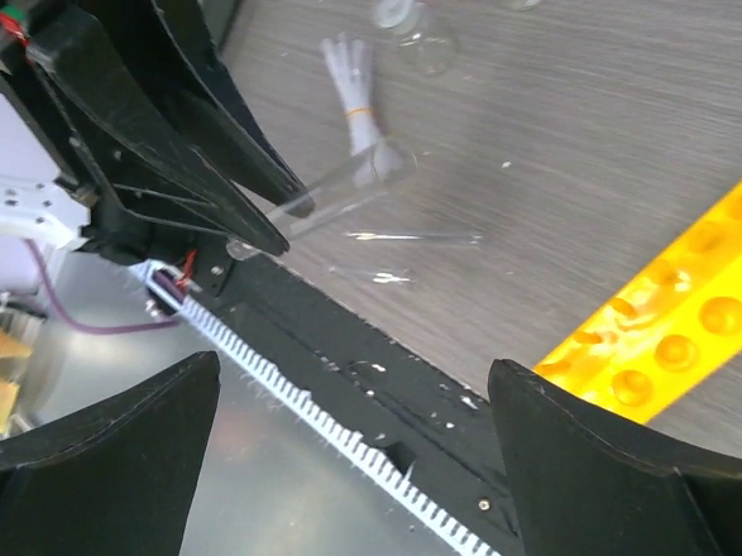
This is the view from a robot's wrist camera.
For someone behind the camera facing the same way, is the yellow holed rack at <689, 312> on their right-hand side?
yes

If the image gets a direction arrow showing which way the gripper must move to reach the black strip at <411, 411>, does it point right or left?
right

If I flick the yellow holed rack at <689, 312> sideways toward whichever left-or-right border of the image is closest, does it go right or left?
right

